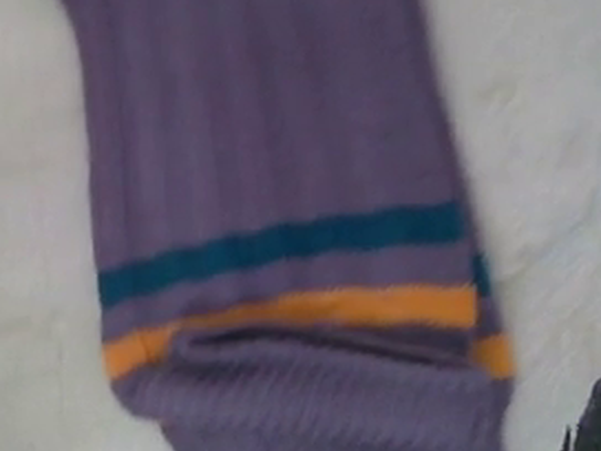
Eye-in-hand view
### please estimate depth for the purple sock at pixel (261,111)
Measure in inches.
8.6 in.

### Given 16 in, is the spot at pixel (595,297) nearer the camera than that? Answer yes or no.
Yes.

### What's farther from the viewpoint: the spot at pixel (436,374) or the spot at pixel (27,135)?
The spot at pixel (27,135).

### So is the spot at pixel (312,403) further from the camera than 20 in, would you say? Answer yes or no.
No.

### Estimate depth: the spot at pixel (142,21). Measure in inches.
8.8 in.

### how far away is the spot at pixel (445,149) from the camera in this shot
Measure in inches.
8.5 in.

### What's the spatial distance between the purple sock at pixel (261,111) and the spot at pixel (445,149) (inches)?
1.8 in.

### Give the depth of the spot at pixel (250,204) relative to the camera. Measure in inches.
8.6 in.

